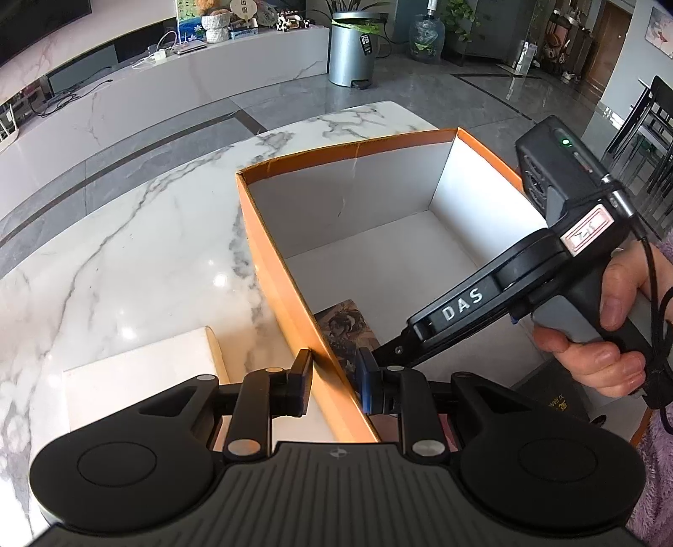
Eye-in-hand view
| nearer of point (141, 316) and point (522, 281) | point (522, 281) |
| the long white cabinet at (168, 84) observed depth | 111 cm |
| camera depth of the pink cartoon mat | not visible |
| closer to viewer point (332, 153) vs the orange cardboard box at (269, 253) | the orange cardboard box at (269, 253) |
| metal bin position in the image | (351, 49) |
